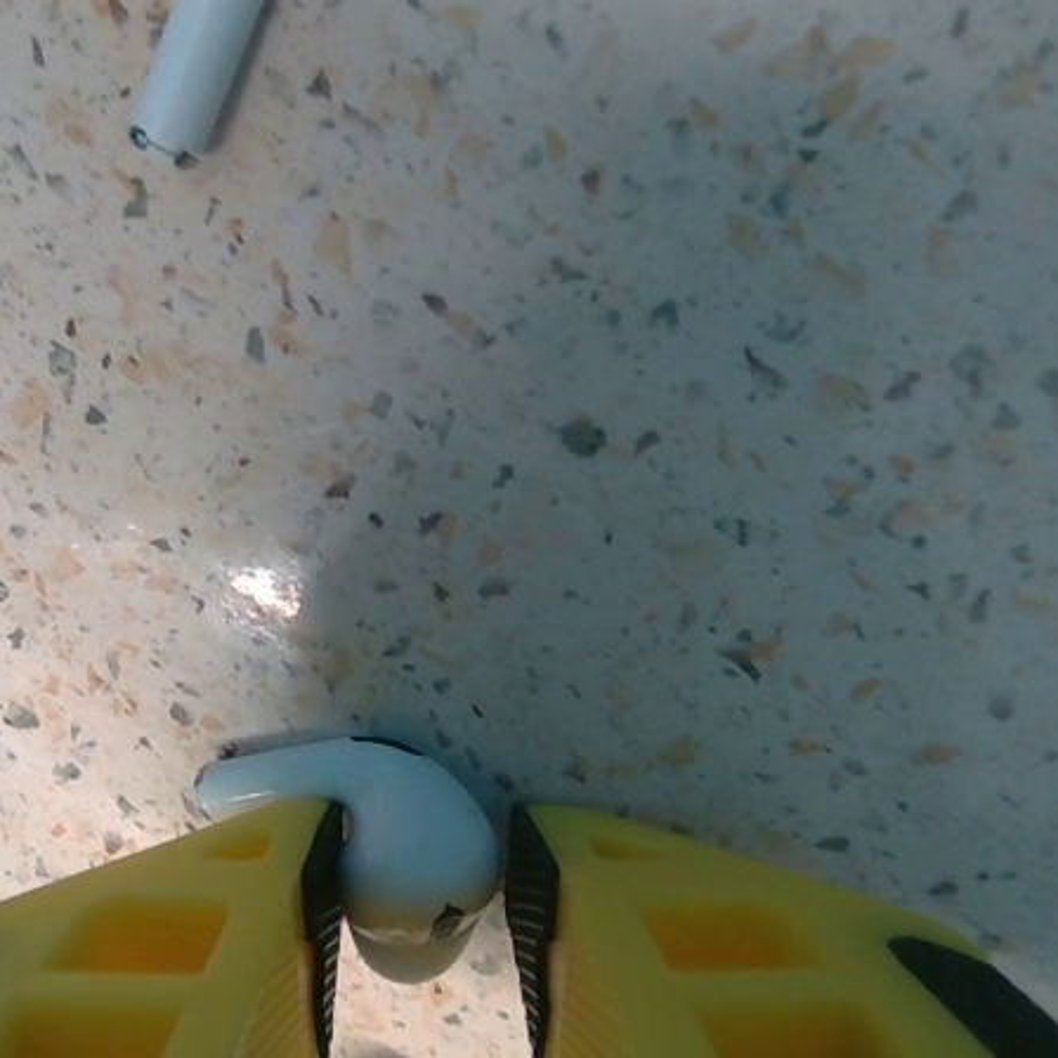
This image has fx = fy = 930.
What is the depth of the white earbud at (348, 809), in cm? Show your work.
Real size ~ 2.6 cm
Opposite edges: (270, 748), (479, 910)
Size in pixels = sqrt((479 - 270)**2 + (910 - 748)**2) = 264 px
Distance = focal length * real size / size in pixels = 930 * 2.6 / 264 = 9.2 cm
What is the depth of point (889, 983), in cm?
5.7
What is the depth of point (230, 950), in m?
0.061
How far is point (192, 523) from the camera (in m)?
0.092
